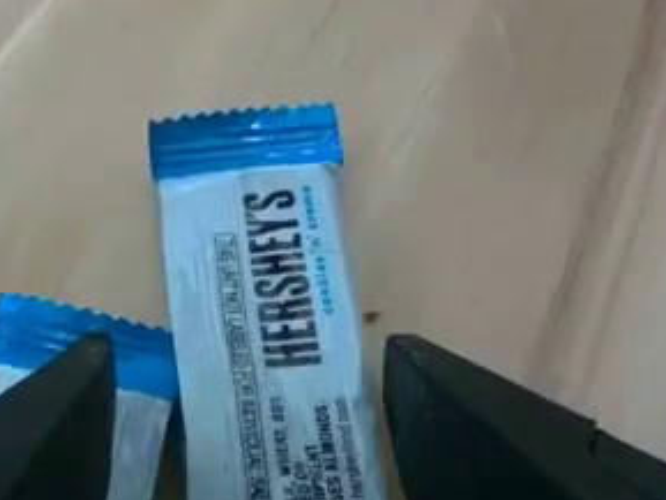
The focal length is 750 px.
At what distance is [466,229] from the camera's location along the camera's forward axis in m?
0.135

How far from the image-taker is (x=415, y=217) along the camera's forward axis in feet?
0.443

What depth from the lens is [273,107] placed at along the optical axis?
14.4 cm

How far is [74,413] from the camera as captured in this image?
0.077 m

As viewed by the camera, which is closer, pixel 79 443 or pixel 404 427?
pixel 79 443

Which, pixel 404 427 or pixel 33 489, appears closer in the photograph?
pixel 33 489

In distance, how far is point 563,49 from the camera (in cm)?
15.3

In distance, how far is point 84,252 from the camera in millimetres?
128

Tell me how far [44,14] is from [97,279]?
66mm

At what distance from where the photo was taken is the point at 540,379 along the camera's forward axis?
0.406 ft

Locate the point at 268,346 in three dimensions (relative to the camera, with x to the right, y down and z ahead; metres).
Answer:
(-0.010, 0.014, 0.112)

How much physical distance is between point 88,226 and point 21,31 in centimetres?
5.2

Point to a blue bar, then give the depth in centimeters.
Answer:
[268, 367], 11.1 centimeters

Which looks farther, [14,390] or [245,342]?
[245,342]

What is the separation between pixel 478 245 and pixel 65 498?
8.3 cm

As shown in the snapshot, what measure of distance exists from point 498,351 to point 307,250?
0.112 feet

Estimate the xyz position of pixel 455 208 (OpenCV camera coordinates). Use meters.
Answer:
(0.020, -0.007, 0.136)

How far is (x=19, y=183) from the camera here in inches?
5.25
